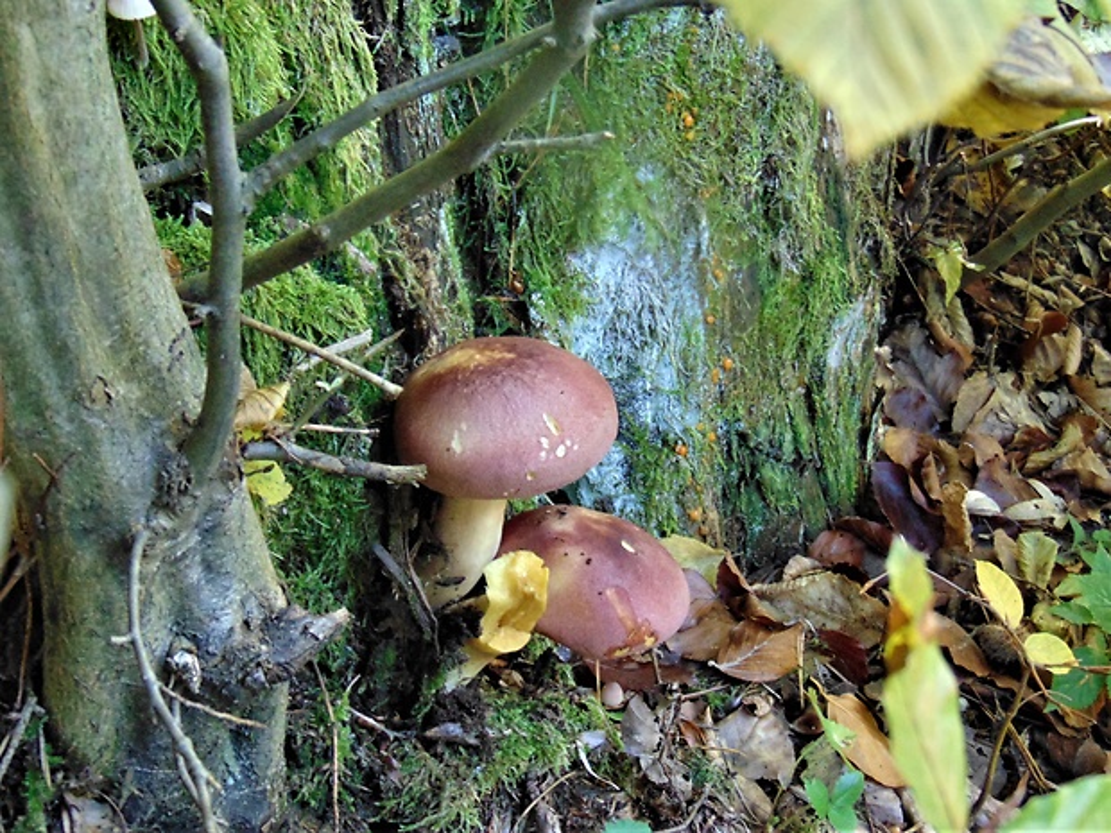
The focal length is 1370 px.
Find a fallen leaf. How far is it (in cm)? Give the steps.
Pixel: (823, 606)
Edges: (753, 592), (884, 617)
Apparent size = sqrt((884 - 753)^2 + (617 - 592)^2) = 133 px
Real size ≈ 7.6 cm
Depth = focal length * real size / apparent size = 1370 * 7.6 / 133 = 78.3 cm
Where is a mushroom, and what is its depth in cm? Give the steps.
Pixel: (495, 441)
Edges: (420, 574), (552, 348)
Apparent size = sqrt((552 - 420)^2 + (574 - 348)^2) = 262 px
Real size ≈ 11.1 cm
Depth = focal length * real size / apparent size = 1370 * 11.1 / 262 = 58.0 cm
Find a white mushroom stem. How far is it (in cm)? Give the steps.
Pixel: (461, 547)
Edges: (432, 608), (484, 500)
Apparent size = sqrt((484 - 432)^2 + (608 - 500)^2) = 120 px
Real size ≈ 5.5 cm
Depth = focal length * real size / apparent size = 1370 * 5.5 / 120 = 62.8 cm
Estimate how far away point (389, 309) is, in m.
0.64
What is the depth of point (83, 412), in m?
0.44
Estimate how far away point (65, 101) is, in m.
0.41
